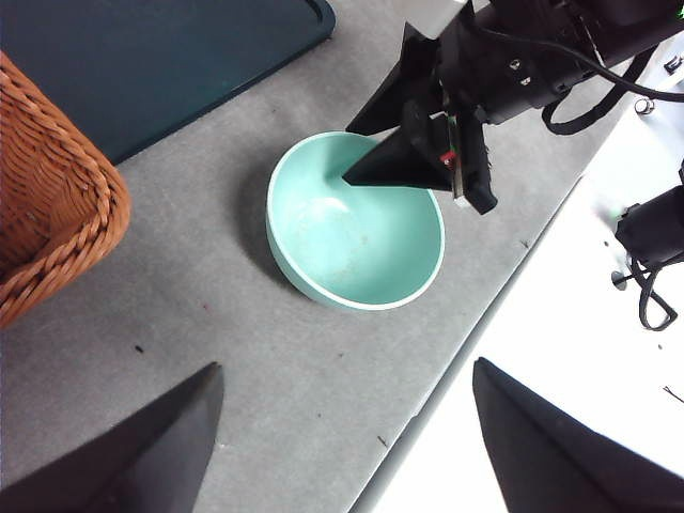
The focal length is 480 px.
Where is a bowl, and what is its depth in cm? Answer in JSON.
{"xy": [359, 248], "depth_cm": 35.5}
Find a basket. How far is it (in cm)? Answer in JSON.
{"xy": [65, 200], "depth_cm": 24.8}
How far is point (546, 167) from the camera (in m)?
0.48
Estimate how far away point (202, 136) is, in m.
0.34
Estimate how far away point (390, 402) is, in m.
0.32
